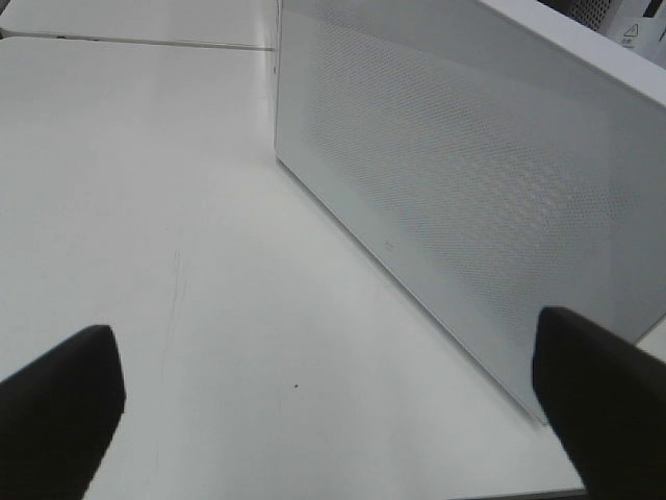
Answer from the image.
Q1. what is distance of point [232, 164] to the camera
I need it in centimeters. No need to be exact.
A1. 52 cm.

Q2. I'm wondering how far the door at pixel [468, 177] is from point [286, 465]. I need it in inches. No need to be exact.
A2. 9 in.

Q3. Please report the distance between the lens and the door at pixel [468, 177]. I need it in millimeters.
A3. 318 mm.

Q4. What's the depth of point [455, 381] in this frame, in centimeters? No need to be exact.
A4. 38 cm.

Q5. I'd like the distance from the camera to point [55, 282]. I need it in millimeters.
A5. 416 mm.

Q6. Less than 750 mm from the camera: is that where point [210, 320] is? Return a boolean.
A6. True

